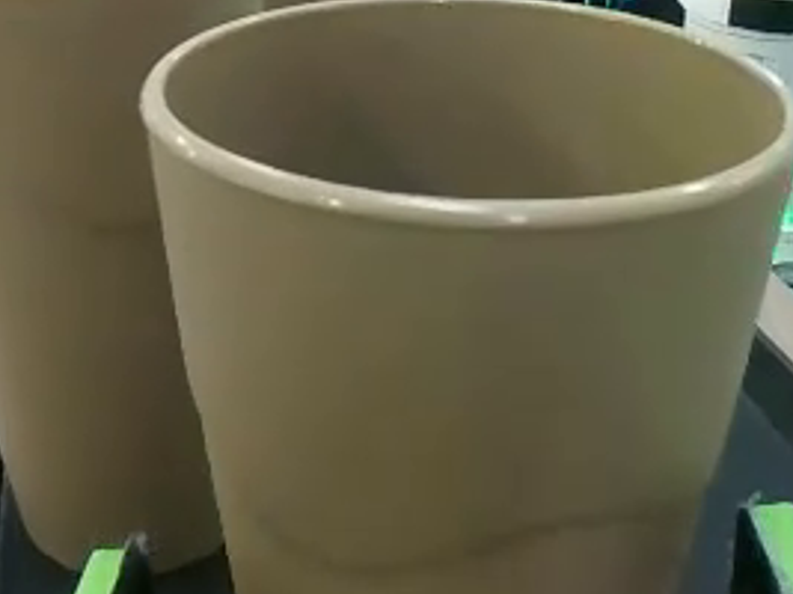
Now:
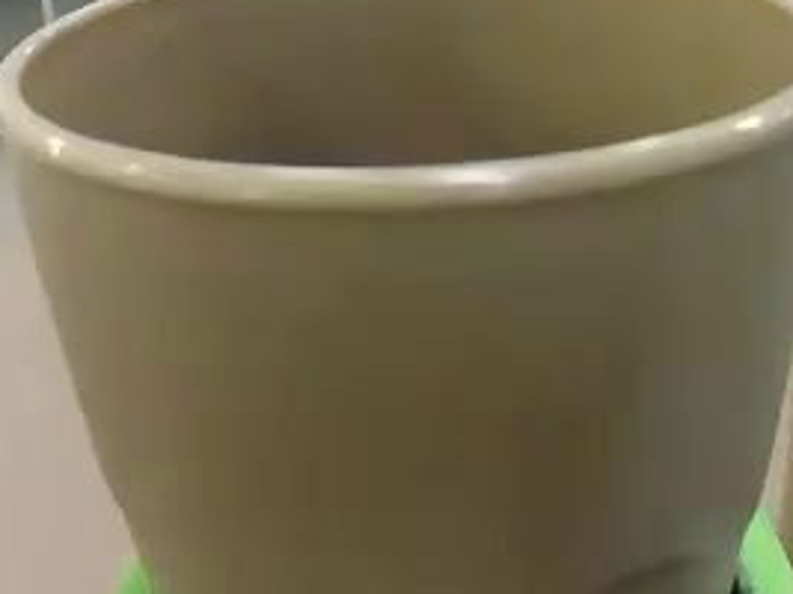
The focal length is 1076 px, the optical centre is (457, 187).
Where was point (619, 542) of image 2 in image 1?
on the gripper
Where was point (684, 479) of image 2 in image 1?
on the gripper
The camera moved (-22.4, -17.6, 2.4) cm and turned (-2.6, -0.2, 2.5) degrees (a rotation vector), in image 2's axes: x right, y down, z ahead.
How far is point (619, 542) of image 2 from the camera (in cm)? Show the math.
Same point in image 1: it moves with the camera, so can't triangulate
Depth ≈ 8.0 cm
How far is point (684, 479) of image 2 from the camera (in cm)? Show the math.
Same point in image 1: it moves with the camera, so can't triangulate
Depth ≈ 8.1 cm
